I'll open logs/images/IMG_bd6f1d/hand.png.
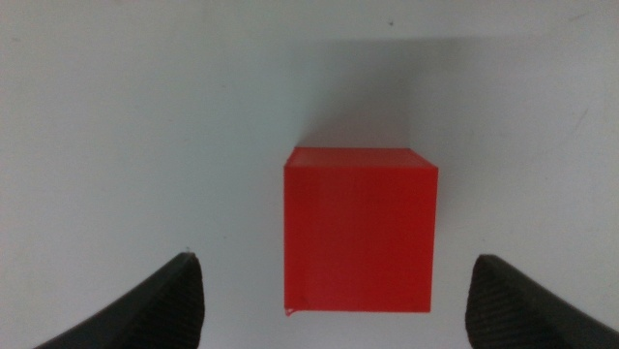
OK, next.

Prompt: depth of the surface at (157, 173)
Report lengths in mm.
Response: about 195mm

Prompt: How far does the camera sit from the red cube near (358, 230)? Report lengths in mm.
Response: about 146mm

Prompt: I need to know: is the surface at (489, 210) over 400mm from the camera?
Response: no

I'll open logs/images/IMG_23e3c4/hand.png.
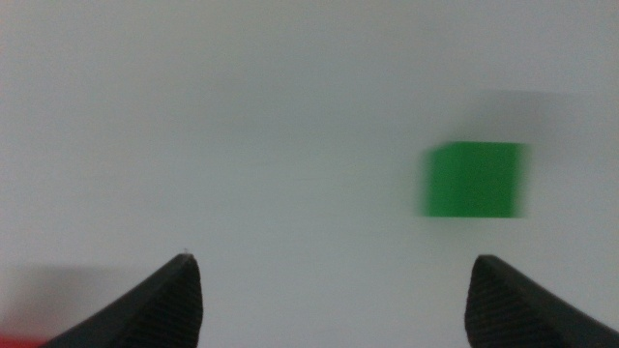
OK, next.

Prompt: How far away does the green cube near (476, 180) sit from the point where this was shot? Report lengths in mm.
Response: about 285mm

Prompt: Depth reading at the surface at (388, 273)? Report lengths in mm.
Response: about 327mm

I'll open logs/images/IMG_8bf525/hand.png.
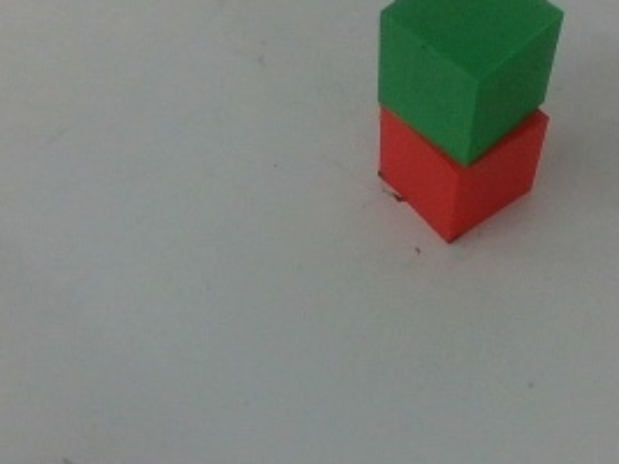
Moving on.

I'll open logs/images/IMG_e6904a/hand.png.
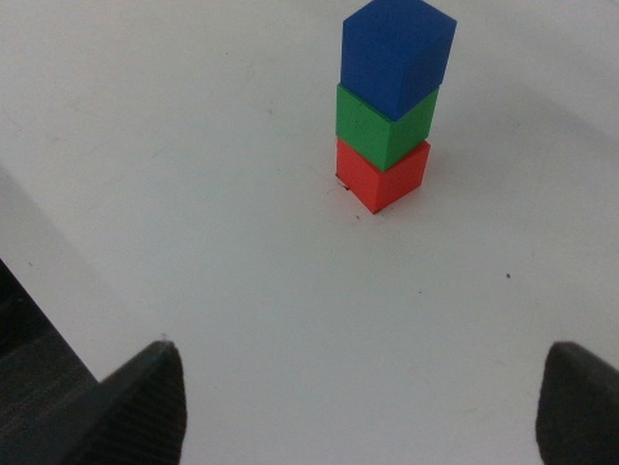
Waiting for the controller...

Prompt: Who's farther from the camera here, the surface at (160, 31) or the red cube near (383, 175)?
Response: the surface at (160, 31)

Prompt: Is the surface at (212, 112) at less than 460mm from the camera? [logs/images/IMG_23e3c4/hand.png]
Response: yes

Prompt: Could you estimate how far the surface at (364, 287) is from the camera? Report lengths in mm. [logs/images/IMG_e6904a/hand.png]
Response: about 428mm

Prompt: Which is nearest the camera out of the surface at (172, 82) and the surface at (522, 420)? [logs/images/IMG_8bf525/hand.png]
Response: the surface at (522, 420)

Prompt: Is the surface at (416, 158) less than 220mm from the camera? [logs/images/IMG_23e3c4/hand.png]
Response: no

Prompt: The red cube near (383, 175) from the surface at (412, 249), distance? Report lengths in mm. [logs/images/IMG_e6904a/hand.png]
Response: about 64mm

